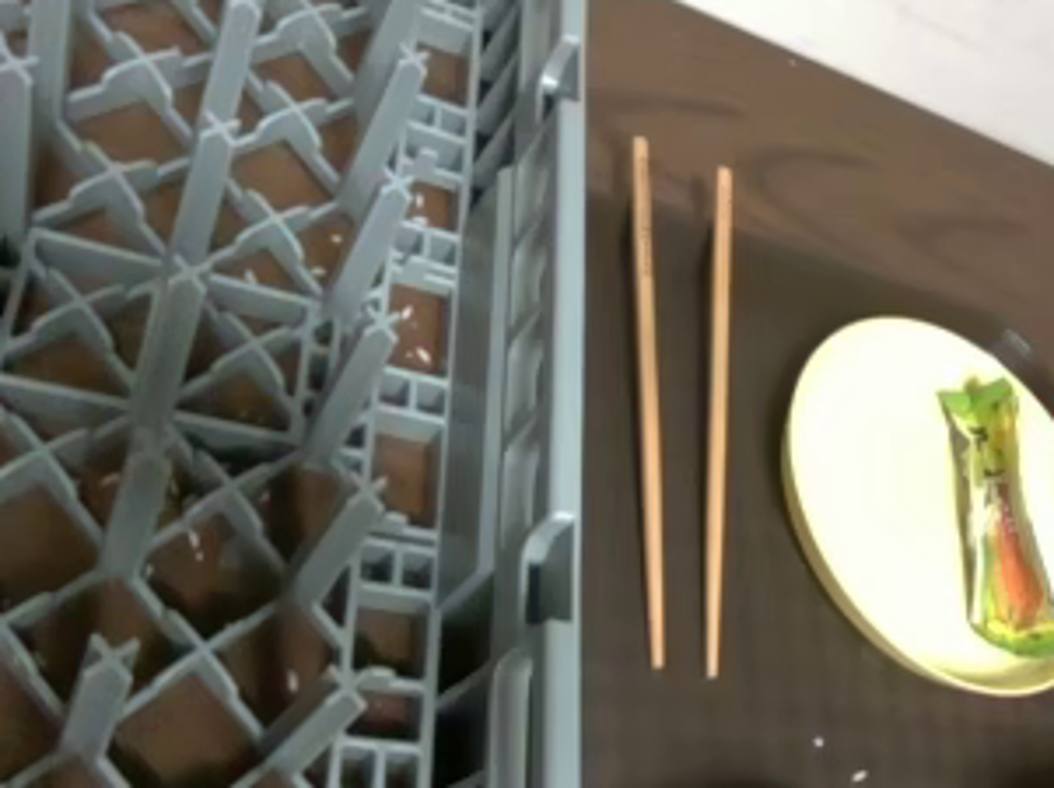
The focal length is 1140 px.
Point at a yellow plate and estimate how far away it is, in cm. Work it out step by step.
Position in the image: (863, 443)
Edges: (851, 326), (1034, 692)
Span in pixels = √((1034 - 851)² + (692 - 326)²) = 409 px
True span ≈ 18.4 cm
Depth = focal length × true span / span in pixels = 1140 × 18.4 / 409 = 51.3 cm
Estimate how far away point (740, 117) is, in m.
0.591
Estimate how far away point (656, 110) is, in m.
0.560
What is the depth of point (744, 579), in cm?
46.0
